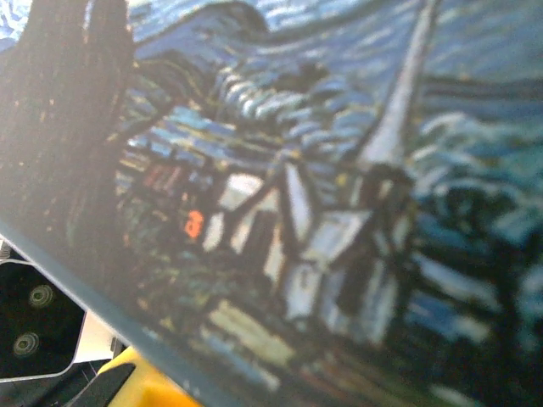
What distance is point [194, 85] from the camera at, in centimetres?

6.2 cm

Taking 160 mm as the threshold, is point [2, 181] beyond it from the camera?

nope

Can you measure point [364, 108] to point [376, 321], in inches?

1.2 in

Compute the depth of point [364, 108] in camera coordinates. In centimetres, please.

5.1 cm

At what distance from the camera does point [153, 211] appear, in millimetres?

62 mm

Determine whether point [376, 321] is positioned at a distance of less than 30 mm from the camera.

nope

